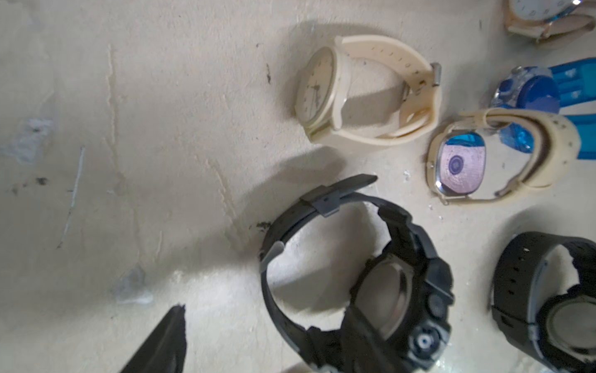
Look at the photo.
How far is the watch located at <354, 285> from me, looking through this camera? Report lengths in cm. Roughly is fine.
Estimated at 16 cm.

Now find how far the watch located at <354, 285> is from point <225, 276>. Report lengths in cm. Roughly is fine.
7 cm

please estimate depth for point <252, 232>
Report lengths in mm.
Its depth is about 133 mm.

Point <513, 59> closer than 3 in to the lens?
No.

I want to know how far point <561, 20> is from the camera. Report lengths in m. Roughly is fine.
It's roughly 0.15 m from the lens.

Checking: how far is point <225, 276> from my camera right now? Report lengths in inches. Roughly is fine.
Looks like 5 in.

